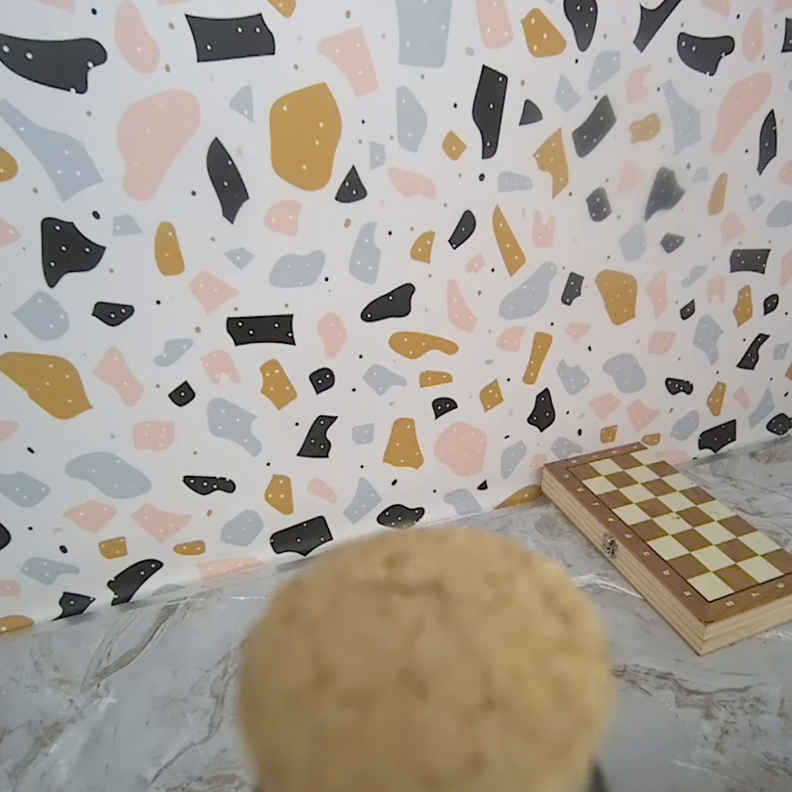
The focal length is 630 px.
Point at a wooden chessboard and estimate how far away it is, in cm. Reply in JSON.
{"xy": [717, 575], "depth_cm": 51.2}
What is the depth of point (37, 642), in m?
0.50
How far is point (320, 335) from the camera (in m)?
0.53
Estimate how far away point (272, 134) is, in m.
0.45
